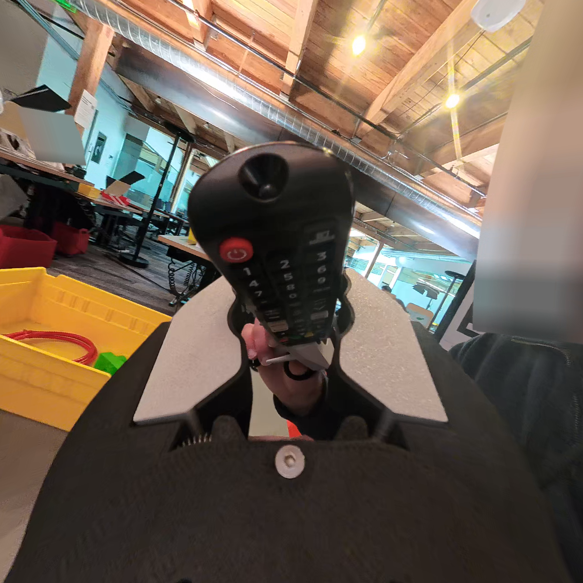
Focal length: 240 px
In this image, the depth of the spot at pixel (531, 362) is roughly 1.0 feet.
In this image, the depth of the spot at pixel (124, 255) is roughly 11.1 feet.
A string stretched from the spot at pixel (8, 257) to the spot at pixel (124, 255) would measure 5.0 feet.
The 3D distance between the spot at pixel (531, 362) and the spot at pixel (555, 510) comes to 0.5 feet.
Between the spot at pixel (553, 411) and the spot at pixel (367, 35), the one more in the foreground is the spot at pixel (553, 411).
